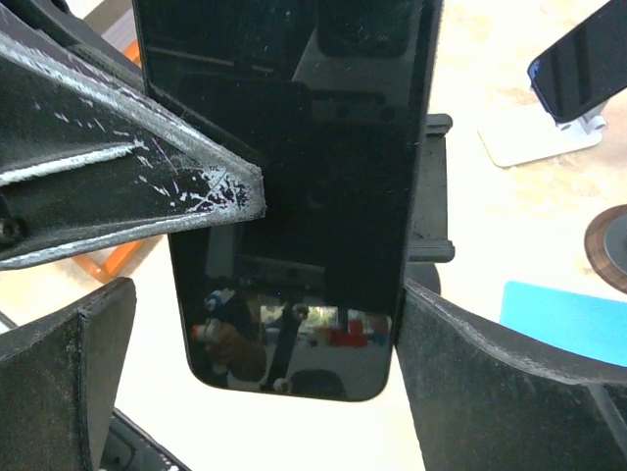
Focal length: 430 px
Question: To spot the white stand seen at <521, 134> near the end of an edge-to-edge sweep of the photo, should the sweep begin at the left or right edge?
A. right B. left
Answer: B

Question: In a left-right mirrored copy of this photo, which side shows the white stand seen at <521, 134>, left or right?
A. left B. right
Answer: A

